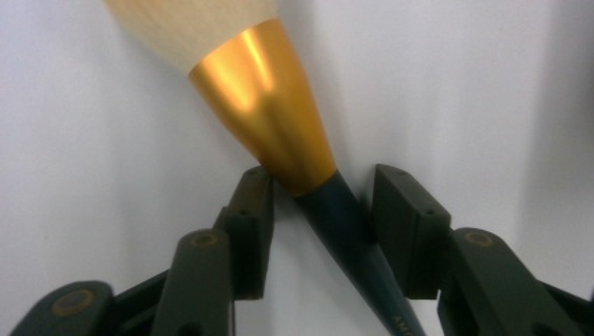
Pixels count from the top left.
* **farther from camera (the gold collar located at (271, 105) vs the spot at pixel (519, 14)):** The spot at pixel (519, 14)
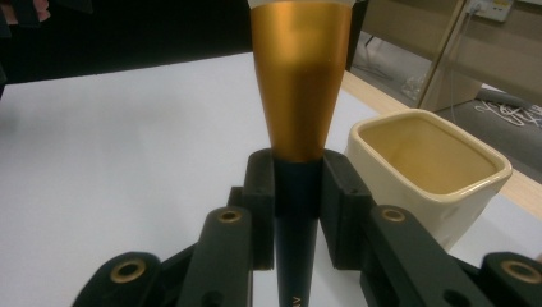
* **farther from camera (the spot at pixel (419, 143) vs the spot at pixel (511, 183)):** The spot at pixel (511, 183)
